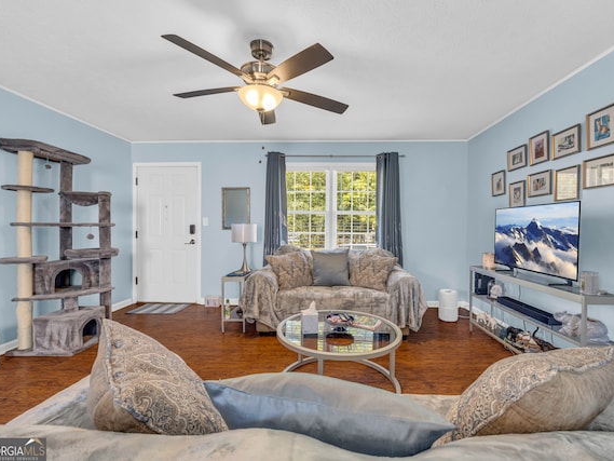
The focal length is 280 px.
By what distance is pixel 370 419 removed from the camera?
0.56 m

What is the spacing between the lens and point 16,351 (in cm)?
267

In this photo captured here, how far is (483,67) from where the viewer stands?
6.97ft

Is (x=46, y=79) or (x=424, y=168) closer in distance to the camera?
(x=46, y=79)

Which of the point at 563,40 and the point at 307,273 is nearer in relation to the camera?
the point at 563,40

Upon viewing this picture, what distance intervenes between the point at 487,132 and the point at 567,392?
3.73 m

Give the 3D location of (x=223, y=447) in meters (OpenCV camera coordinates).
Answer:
(-0.12, 0.33, 0.43)

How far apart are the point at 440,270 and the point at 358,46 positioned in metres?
3.18

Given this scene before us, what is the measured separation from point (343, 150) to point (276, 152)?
97 centimetres

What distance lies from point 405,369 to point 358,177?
267 cm

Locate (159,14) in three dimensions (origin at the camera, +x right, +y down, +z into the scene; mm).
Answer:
(-874, -1287, 1723)

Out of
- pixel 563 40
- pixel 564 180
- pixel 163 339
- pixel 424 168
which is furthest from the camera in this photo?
pixel 424 168

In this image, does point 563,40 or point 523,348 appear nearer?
point 563,40

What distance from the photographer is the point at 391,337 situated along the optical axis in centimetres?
194

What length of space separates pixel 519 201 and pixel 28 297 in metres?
4.86

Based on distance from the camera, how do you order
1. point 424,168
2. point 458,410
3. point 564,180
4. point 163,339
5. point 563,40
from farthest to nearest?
1. point 424,168
2. point 163,339
3. point 564,180
4. point 563,40
5. point 458,410

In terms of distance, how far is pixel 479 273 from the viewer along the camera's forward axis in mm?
2987

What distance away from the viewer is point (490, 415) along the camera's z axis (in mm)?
603

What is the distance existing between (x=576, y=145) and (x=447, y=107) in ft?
3.85

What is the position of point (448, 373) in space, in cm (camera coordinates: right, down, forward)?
(116, 116, 221)

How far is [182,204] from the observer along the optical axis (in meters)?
4.26

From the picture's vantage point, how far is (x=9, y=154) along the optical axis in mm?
2771

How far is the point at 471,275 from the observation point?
9.96 feet
